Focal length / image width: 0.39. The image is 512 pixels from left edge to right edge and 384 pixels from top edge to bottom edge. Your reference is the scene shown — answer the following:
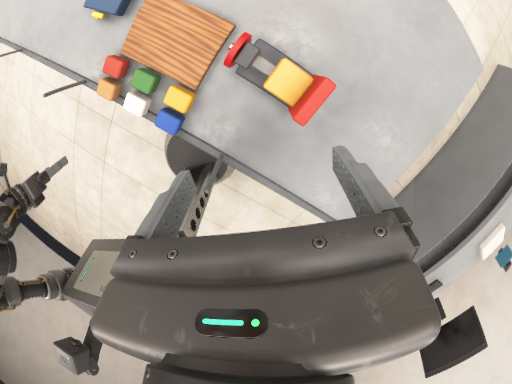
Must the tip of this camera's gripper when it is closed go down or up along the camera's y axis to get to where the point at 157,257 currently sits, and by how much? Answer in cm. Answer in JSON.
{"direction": "down", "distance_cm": 4.2}

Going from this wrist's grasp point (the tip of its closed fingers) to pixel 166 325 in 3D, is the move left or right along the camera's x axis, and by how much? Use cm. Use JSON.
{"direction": "left", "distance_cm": 2.8}

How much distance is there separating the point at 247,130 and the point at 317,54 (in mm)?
309

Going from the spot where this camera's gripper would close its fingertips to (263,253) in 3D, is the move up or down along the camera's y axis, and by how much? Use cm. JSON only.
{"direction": "down", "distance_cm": 3.7}

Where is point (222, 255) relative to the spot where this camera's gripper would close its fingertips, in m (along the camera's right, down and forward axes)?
(-0.014, 0.038, -0.090)

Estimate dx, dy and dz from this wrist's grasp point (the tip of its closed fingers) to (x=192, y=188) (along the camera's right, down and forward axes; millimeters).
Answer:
(-54, 15, 3)

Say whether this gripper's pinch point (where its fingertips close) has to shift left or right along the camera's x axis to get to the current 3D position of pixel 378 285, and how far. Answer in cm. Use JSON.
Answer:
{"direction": "right", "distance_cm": 2.8}

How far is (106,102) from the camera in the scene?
1299 mm

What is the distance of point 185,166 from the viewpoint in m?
1.38

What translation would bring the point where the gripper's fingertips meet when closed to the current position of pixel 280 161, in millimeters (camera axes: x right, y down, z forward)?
(77, -82, 497)

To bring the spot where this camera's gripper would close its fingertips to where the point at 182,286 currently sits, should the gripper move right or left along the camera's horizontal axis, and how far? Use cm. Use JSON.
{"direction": "left", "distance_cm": 2.6}

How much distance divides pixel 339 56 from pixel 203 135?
47.6 cm

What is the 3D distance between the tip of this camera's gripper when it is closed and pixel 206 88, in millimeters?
483

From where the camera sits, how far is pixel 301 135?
592 mm

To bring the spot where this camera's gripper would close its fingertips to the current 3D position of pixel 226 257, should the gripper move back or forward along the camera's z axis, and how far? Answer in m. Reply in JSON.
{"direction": "back", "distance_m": 0.091}

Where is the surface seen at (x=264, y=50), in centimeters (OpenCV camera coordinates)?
(2.2, -36.8, 43.4)

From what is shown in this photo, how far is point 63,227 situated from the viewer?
2.45m

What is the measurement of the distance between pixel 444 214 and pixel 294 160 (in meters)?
1.57

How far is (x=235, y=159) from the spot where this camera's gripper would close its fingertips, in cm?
51.0

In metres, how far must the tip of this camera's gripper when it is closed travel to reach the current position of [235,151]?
0.50
